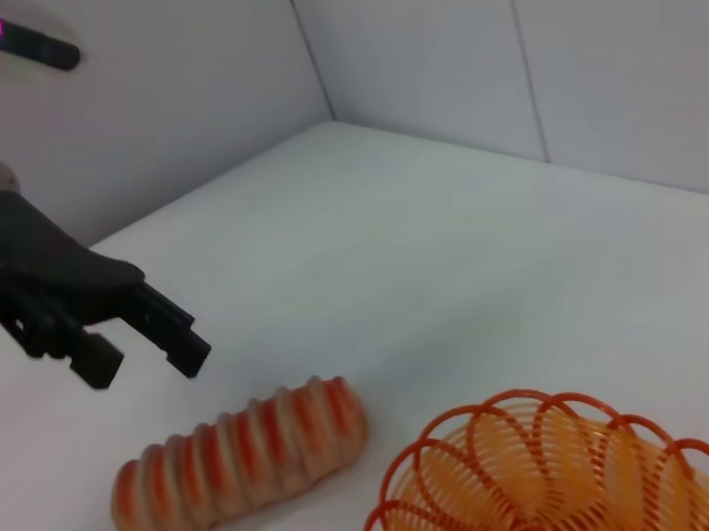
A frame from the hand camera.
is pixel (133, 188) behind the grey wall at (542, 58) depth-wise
Yes
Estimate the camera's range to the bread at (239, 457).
In this image, the depth of the bread at (239, 457) is roughly 40.6 cm.
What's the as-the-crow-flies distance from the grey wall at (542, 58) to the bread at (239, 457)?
Going straight from the grey wall at (542, 58) to the bread at (239, 457) covers 38.7 cm.
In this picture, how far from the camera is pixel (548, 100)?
The picture puts pixel (548, 100) at a depth of 62.3 cm.
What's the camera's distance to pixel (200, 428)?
The camera is separated from pixel (200, 428) by 43.9 cm.
